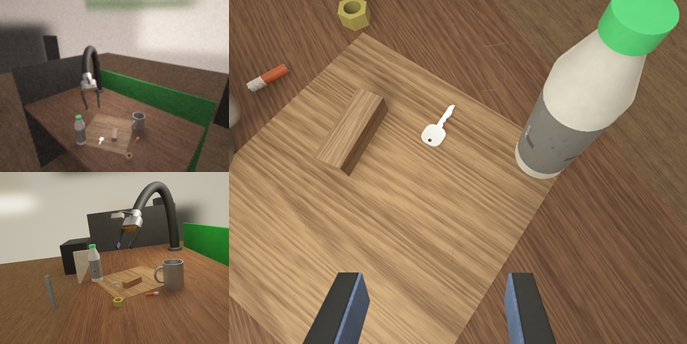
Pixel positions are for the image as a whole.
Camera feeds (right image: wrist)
Q: is the battery at (267, 78) nearer to camera compared to point (627, 226)
Return a boolean.
A: False
Q: is the bottle at (592, 85) nearer to camera compared to the block at (352, 132)
Return a boolean.
A: True
Q: is the key at (437, 130) nearer to camera compared to point (519, 31)
Return a boolean.
A: True
